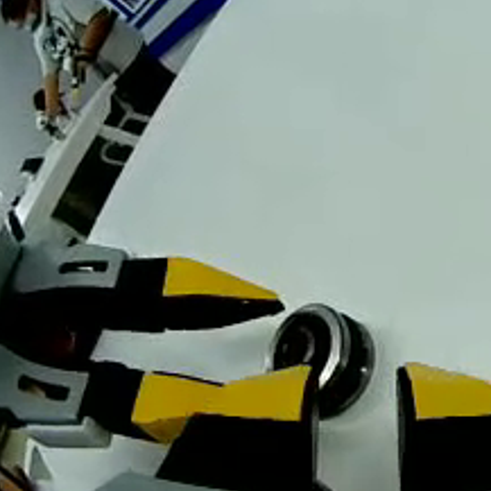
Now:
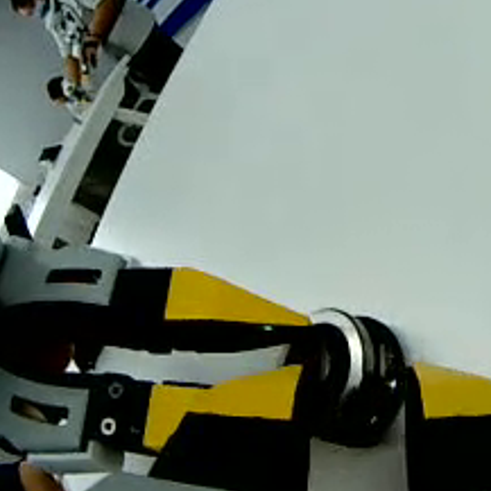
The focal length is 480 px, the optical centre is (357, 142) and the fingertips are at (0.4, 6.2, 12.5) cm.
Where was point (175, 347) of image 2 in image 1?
[168, 326]
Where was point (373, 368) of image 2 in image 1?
[350, 352]
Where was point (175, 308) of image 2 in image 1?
[170, 289]
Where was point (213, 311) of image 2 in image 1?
[203, 289]
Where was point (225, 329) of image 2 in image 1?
[213, 305]
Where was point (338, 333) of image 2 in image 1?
[321, 323]
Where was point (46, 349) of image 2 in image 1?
[51, 337]
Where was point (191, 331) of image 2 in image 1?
[183, 309]
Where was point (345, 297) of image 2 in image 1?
[332, 297]
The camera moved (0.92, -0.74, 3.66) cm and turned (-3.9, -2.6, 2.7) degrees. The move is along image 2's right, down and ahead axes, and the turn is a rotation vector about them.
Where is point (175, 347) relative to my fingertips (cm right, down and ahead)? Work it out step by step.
Same point in image 1: (168, 326)
Lens distortion: too large to triangulate
Depth by eye ≈ 14.6 cm
Right of the camera ≈ -6.3 cm
Down from the camera ≈ 7.1 cm
From the fingertips = (right, down, depth) - fingertips = (-6.3, 7.1, 14.6) - (0.4, 6.2, 12.5) = (-6.7, 0.9, 2.1) cm
Between the fingers? no
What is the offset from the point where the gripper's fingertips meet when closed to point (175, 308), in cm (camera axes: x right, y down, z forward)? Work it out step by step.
Same point in image 1: (170, 289)
Lens distortion: too large to triangulate
Depth by eye ≈ 13.8 cm
Right of the camera ≈ -5.8 cm
Down from the camera ≈ 5.3 cm
From the fingertips = (right, down, depth) - fingertips = (-5.8, 5.3, 13.8) - (0.4, 6.2, 12.5) = (-6.2, -0.9, 1.3) cm
Between the fingers? no
